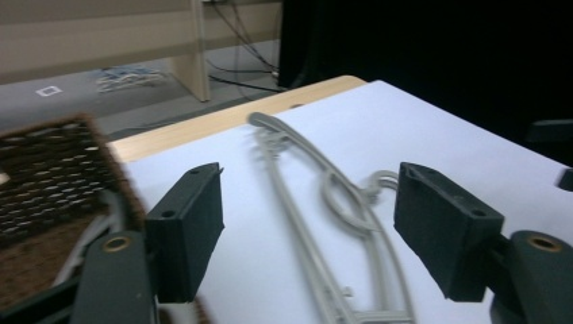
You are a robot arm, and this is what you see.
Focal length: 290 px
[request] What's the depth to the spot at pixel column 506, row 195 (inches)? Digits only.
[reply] 17.6
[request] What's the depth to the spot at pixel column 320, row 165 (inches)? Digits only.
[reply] 18.3
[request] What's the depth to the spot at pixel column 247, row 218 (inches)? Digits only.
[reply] 14.7
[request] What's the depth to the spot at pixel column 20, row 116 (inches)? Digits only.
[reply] 64.1
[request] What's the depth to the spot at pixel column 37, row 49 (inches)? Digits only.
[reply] 48.3
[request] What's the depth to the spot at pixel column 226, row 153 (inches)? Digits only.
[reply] 18.5
